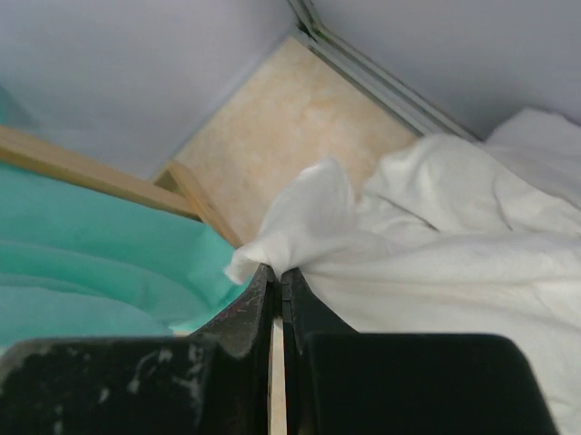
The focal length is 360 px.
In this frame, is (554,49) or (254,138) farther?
(254,138)

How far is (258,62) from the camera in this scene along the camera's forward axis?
672 millimetres

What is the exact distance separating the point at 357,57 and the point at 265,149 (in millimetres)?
214

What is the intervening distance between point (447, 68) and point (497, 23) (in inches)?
4.36

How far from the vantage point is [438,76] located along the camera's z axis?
437mm

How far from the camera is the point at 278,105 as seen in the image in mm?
632

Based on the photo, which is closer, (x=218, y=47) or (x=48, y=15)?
(x=48, y=15)

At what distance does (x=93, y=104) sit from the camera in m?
0.57

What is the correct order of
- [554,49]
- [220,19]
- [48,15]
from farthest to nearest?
1. [220,19]
2. [48,15]
3. [554,49]

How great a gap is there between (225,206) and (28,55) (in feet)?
1.14

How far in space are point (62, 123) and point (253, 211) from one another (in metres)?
0.34

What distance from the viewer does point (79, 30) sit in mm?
485

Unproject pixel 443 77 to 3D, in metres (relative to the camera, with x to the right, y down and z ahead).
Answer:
(0.186, -0.175, 0.429)

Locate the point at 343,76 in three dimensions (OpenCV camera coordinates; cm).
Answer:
(8.9, -24.0, 59.0)

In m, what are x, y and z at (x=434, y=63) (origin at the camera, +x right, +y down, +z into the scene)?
(0.173, -0.189, 0.424)

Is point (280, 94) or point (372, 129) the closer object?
point (372, 129)

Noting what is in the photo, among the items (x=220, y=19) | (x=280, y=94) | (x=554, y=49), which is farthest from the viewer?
(x=280, y=94)

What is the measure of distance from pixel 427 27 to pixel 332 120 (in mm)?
214

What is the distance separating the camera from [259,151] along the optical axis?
2.045 feet

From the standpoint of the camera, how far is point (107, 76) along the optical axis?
1.797ft

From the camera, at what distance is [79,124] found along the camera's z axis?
22.74 inches

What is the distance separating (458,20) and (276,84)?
0.37 m

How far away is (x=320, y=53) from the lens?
621mm
